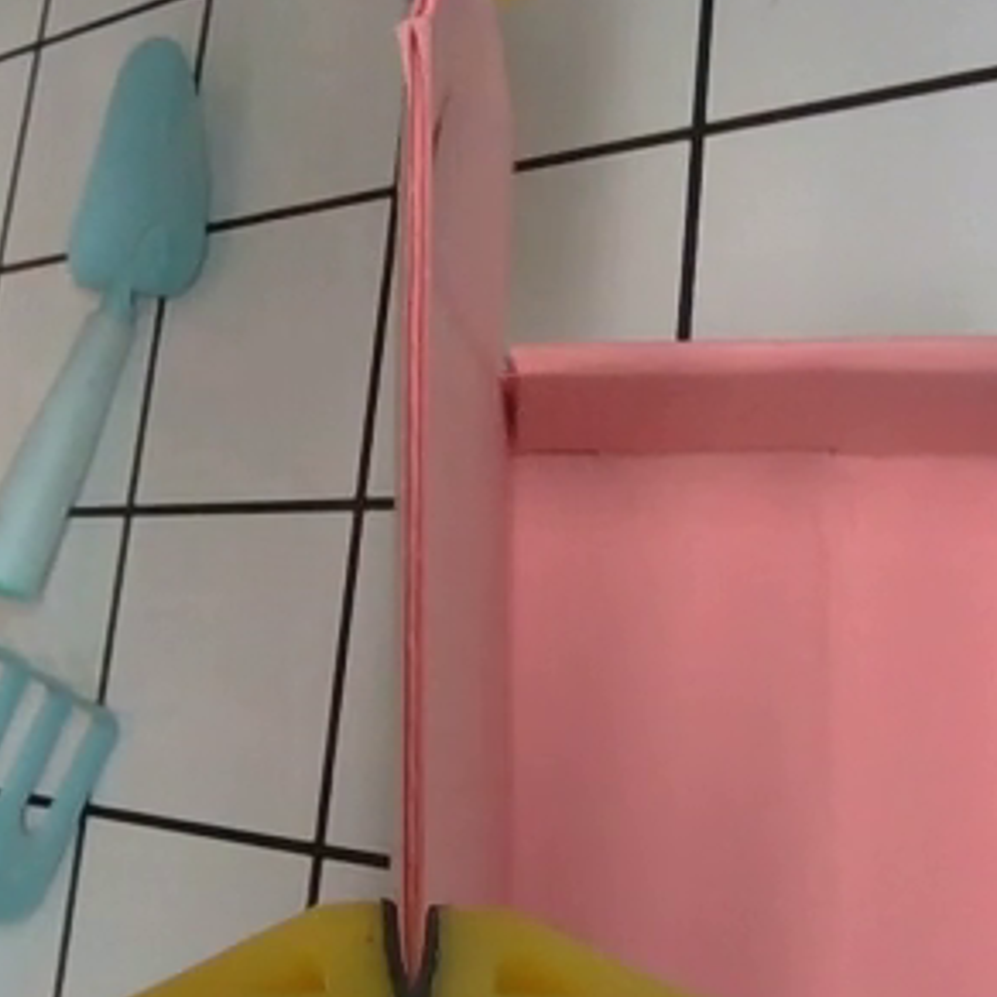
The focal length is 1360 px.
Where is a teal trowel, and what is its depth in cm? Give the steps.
Position in the image: (145, 203)
Edge pixels: (26, 597), (191, 70)
Span in pixels = √((191 - 26)² + (597 - 70)²) = 552 px
Physical span ≈ 18.8 cm
Distance = focal length × physical span / span in pixels = 1360 × 18.8 / 552 = 46.3 cm
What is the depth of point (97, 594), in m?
0.462
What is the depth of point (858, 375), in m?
0.225
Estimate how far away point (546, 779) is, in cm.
25.1
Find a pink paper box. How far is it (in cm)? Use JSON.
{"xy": [779, 632], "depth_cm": 25.6}
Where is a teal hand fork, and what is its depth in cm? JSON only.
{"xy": [1, 847], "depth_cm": 45.4}
